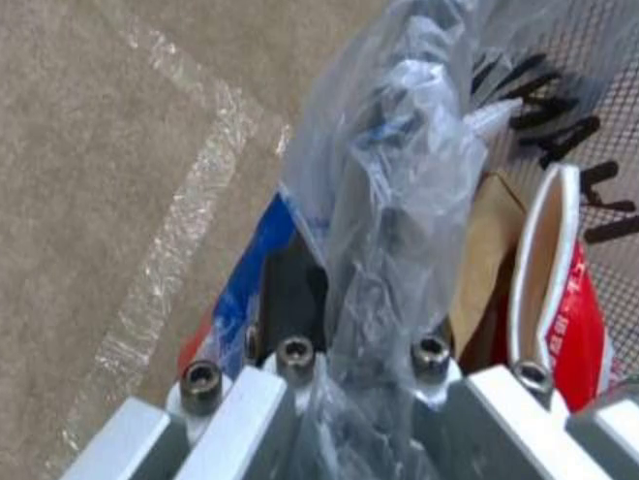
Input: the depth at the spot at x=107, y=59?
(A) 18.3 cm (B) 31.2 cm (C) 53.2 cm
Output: C
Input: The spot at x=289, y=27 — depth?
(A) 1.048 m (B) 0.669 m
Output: B
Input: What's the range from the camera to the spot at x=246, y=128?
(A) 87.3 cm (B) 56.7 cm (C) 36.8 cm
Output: B
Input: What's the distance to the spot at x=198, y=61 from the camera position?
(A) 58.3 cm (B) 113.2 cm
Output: A
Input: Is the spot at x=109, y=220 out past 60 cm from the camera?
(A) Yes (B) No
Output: B
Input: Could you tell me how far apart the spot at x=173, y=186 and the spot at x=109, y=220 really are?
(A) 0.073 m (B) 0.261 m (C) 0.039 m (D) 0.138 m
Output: A
